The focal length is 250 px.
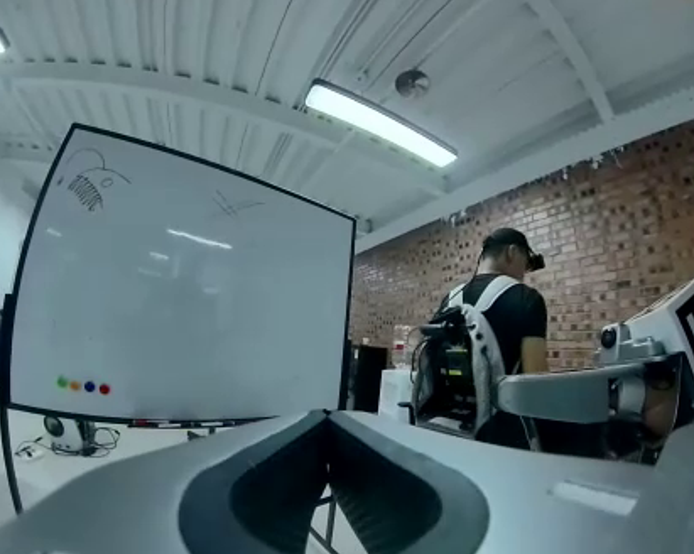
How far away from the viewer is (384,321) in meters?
3.269

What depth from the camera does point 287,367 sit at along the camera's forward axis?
90.7 centimetres

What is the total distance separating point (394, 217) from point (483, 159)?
142.9 cm

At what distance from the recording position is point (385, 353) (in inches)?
112.77

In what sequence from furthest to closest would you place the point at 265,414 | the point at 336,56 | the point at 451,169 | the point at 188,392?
the point at 451,169 → the point at 336,56 → the point at 265,414 → the point at 188,392

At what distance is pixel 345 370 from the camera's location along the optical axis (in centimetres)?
107.8

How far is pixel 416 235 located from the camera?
3037 millimetres

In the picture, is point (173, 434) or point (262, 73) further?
point (173, 434)

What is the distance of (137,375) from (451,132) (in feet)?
8.671

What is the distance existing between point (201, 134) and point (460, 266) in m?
2.843

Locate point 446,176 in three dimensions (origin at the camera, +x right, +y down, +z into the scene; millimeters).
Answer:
(1127, -1136, 2720)

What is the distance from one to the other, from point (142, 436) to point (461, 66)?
12.805 ft

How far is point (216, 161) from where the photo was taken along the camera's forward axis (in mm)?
2548

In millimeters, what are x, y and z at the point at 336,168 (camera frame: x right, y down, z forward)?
(-101, -1202, 2701)

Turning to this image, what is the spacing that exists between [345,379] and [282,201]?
31.42 inches

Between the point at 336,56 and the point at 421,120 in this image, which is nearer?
the point at 336,56

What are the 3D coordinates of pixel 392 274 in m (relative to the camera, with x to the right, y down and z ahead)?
(0.593, -0.035, 3.300)

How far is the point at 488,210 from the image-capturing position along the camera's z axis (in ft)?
7.241

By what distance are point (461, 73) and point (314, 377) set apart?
82.98 inches

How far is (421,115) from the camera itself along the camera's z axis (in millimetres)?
1911

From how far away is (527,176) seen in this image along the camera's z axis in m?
1.891

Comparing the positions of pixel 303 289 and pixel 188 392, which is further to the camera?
pixel 303 289

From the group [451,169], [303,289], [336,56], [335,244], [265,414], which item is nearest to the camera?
[265,414]
